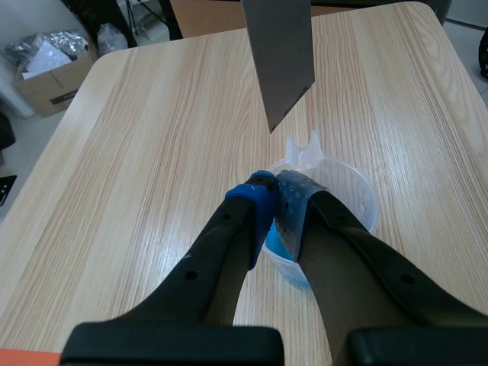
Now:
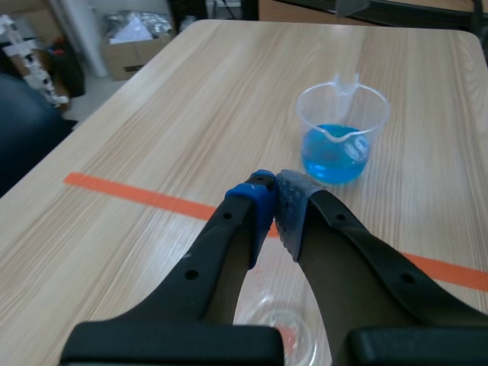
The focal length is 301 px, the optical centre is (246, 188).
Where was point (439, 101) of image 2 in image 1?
[414, 110]
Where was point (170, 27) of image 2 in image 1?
[86, 42]
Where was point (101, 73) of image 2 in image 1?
[26, 113]
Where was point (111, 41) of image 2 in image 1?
[25, 76]
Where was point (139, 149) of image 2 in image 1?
[64, 280]
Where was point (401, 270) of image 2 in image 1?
on the gripper
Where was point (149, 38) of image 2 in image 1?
[67, 61]
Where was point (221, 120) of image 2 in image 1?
[159, 205]
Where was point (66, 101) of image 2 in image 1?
out of view
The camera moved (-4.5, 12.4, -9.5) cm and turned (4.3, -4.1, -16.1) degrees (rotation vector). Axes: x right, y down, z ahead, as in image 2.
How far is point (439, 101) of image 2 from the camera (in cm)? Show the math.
In image 1: (414, 110)
Lens distortion: small
Without the rotation = (414, 110) rotated by (-4.3, 4.1, 16.1) degrees = (454, 184)
Shift in y = 184 - 101 = 83 px
Pixels from centre = 184 - 188 = -4 px
Depth = (focal length * move down - pixels from centre * move ahead) / shift = (301 * 12.4 - (-4) * (-9.5)) / 83 = (3732.4 - 38) / 83 = 3694.4 / 83 = 44.5 cm
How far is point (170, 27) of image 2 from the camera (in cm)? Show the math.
In image 1: (86, 42)
Lens distortion: small
Without the rotation = (86, 42) rotated by (-4.3, 4.1, 16.1) degrees = (158, 40)
Shift in y = 40 - 27 = 13 px
Pixels from centre = 40 - 188 = -148 px
Depth = (focal length * move down - pixels from centre * move ahead) / shift = (301 * 12.4 - (-148) * (-9.5)) / 13 = (3732.4 - 1406) / 13 = 2326.4 / 13 = 179.0 cm
